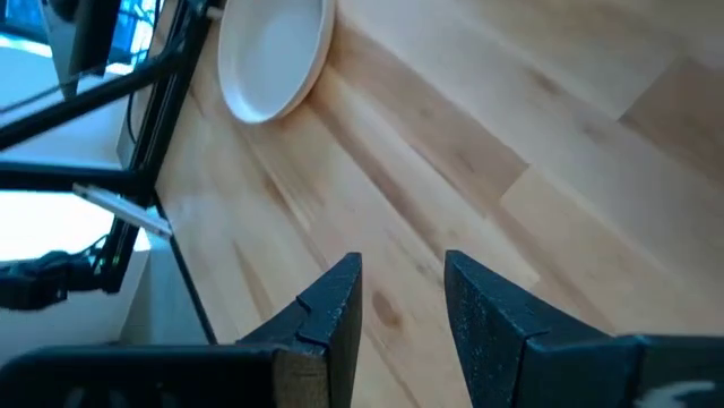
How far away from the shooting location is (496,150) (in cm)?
23.5

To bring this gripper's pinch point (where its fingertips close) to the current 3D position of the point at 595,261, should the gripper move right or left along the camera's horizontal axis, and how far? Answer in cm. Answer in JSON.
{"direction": "right", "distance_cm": 11.3}

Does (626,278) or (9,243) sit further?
(9,243)

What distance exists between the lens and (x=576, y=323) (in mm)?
65

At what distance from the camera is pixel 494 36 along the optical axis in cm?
23.6

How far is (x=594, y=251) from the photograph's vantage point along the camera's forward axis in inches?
7.82

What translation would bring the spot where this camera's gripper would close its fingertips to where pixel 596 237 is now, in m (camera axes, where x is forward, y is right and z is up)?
(0.089, 0.113, 0.001)

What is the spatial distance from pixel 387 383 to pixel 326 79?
0.881 feet

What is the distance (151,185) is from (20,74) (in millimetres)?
2930

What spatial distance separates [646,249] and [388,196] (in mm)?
167

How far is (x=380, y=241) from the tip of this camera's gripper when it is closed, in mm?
187

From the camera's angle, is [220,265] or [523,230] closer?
[523,230]

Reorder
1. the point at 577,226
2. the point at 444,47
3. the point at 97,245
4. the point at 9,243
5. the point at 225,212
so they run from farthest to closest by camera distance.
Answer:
the point at 9,243 > the point at 97,245 > the point at 225,212 > the point at 444,47 > the point at 577,226

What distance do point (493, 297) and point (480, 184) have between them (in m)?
0.177

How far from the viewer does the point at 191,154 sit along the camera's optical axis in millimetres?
527

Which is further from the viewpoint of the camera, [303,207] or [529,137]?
[303,207]

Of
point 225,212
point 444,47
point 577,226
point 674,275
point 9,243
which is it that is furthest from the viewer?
point 9,243

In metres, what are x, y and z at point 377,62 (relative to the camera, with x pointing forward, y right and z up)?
(0.301, 0.007, 0.116)

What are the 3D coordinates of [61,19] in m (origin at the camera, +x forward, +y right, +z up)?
(0.781, -0.661, 0.396)

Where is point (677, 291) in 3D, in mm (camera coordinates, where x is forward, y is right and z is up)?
(176, 149, -42)

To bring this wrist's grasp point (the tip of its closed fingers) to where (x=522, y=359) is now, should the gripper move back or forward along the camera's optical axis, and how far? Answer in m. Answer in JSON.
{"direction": "back", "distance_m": 0.047}

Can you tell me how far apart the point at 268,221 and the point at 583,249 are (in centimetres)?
30.1

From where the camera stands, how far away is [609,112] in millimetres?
195

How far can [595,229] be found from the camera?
0.651ft

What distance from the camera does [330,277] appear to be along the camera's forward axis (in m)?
0.085

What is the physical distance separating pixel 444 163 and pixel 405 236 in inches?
2.45

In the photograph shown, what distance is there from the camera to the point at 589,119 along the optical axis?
201 millimetres
